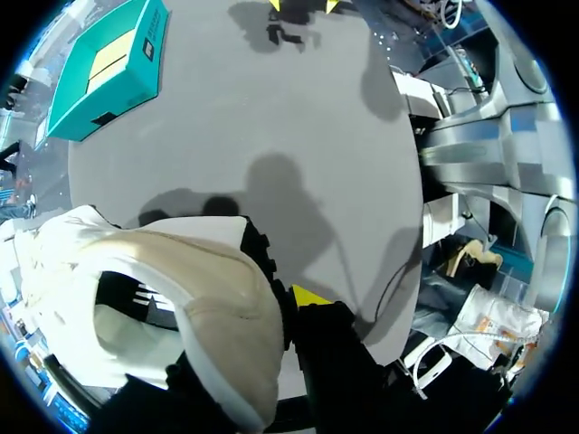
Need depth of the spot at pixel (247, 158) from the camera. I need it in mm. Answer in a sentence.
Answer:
The spot at pixel (247, 158) lies at roughly 355 millimetres from the camera.
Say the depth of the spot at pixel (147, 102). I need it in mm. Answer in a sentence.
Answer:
Measured from the camera, the spot at pixel (147, 102) is 301 millimetres away.
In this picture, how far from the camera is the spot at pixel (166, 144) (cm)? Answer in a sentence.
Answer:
In this image, the depth of the spot at pixel (166, 144) is roughly 32.7 centimetres.
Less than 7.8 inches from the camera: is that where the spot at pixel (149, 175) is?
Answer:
No
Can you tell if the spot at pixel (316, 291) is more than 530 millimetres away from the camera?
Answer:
No
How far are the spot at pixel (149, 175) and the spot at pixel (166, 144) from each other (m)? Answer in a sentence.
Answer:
The distance from the spot at pixel (149, 175) to the spot at pixel (166, 144) is 0.076 metres.
